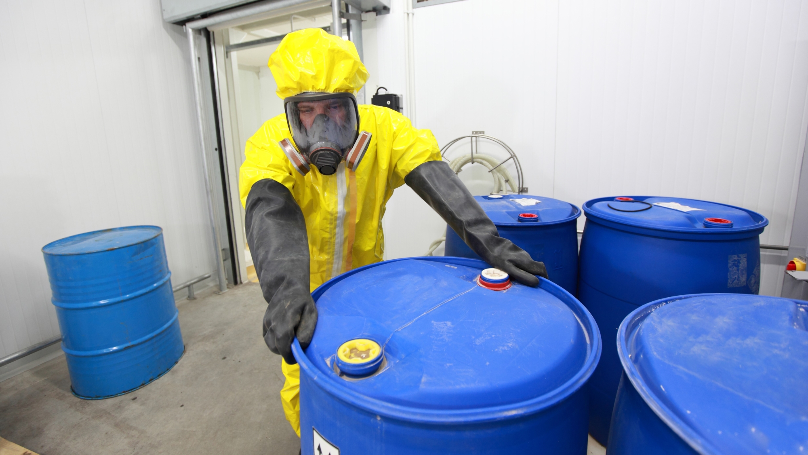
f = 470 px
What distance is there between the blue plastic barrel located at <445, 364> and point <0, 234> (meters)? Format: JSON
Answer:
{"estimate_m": 2.27}
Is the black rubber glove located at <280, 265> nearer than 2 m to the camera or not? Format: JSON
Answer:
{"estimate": true}
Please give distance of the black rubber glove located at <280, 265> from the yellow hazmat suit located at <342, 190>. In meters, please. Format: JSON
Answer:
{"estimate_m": 0.38}
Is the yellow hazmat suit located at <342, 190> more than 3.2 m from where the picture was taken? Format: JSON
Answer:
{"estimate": false}
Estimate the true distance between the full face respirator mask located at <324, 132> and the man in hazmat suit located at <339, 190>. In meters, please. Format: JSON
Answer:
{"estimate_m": 0.20}
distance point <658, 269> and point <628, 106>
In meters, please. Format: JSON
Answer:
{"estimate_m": 1.05}
